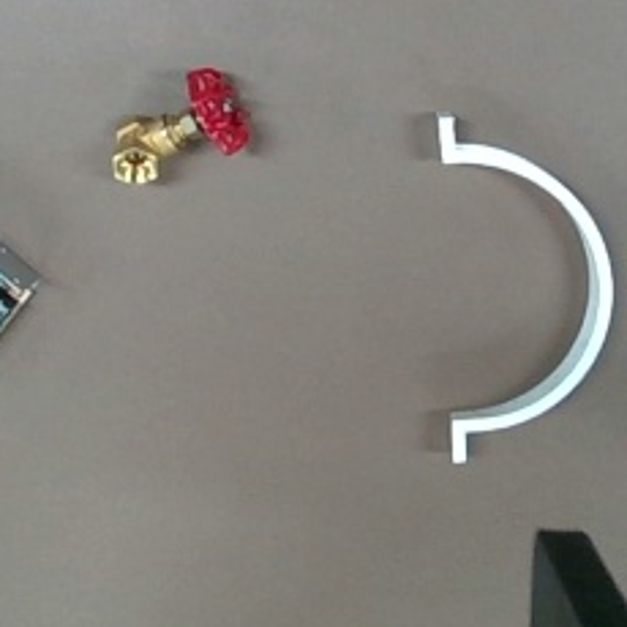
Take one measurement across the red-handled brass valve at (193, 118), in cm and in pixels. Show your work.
True size ≈ 7.2 cm
Edges: (118, 145), (237, 104)
Apparent size = sqrt((237 - 118)^2 + (145 - 104)^2) = 126 px
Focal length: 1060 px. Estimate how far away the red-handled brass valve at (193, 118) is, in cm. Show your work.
Distance from the camera = focal length * true size / apparent size = 1060 * 7.2 / 126 = 60.6 cm
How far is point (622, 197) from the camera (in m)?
0.597
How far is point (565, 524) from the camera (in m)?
0.627
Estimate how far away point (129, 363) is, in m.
0.635
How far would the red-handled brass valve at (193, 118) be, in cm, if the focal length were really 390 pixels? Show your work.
Distance from the camera = focal length * true size / apparent size = 390 * 7.2 / 126 = 22.3 cm
